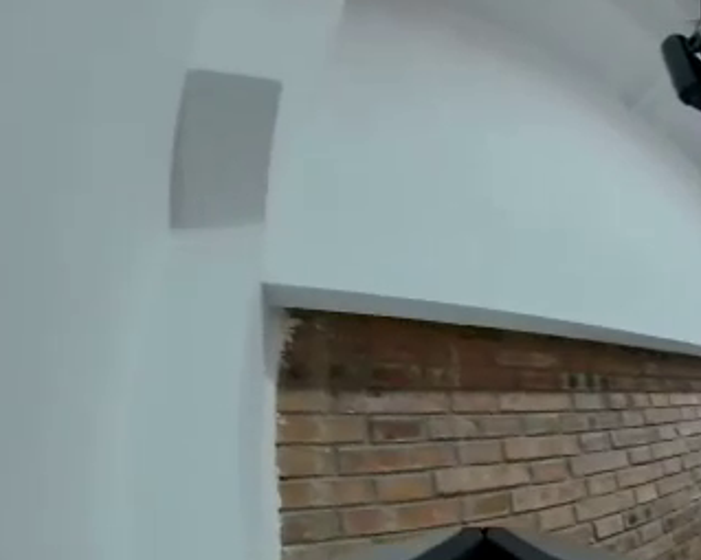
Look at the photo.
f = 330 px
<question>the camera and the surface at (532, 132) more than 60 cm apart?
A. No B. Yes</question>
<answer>B</answer>
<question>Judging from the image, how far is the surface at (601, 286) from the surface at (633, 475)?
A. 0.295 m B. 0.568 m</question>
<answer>B</answer>
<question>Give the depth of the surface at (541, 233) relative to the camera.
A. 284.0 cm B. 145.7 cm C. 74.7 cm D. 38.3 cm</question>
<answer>C</answer>
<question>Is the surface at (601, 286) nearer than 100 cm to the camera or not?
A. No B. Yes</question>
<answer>B</answer>
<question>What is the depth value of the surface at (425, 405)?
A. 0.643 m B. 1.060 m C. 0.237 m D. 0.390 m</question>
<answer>A</answer>
